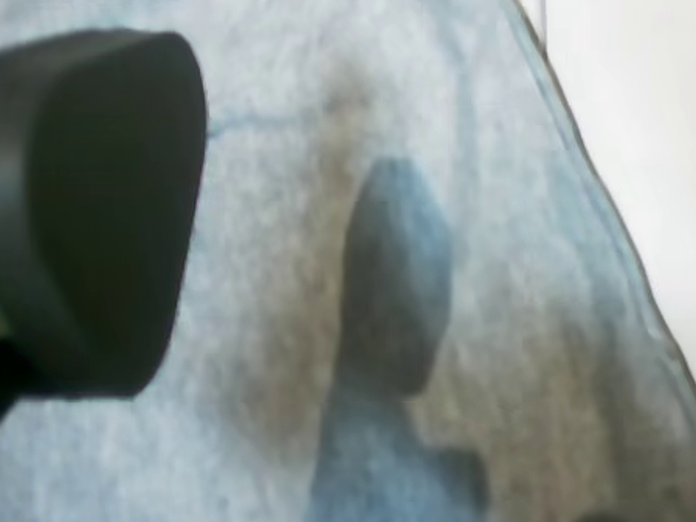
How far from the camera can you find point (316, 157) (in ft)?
0.575

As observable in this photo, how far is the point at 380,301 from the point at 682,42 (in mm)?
76

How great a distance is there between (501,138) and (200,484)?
9.0cm

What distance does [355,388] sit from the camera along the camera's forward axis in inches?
6.62

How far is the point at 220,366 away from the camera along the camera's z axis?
0.593ft

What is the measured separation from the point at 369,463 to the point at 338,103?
70 millimetres

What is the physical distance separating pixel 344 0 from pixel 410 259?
0.183 feet

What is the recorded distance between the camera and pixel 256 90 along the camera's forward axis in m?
0.182

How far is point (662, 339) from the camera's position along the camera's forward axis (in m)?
0.141

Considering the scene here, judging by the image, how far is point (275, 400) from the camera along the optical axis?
17.5 cm

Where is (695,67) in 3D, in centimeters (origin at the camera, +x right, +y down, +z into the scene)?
(6.4, -3.6, 14.7)

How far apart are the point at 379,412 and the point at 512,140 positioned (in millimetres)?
57

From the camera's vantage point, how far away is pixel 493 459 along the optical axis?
15.4 centimetres

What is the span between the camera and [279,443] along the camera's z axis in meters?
0.174

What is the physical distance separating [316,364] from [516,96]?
65 millimetres

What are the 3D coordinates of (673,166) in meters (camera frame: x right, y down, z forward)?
(0.060, -0.017, 0.149)

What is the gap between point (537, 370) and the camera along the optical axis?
152 mm

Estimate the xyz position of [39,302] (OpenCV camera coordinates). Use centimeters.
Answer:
(-2.3, 0.3, 7.2)
